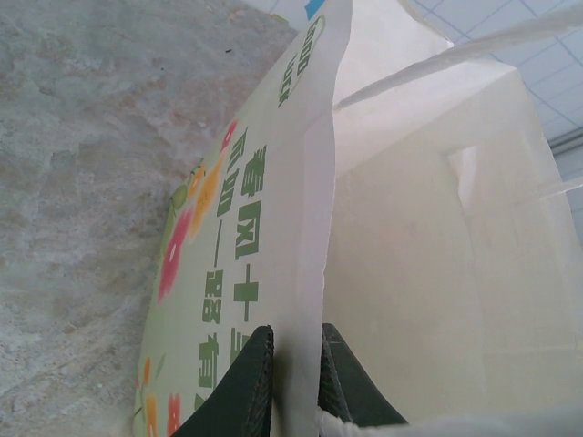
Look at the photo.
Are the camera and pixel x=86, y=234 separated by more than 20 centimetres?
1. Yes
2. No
1.
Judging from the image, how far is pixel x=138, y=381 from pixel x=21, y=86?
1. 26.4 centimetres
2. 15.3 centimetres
1.
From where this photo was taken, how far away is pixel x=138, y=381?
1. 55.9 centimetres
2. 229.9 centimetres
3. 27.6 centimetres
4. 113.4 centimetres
3.
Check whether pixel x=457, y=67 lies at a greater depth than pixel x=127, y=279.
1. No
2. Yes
1.
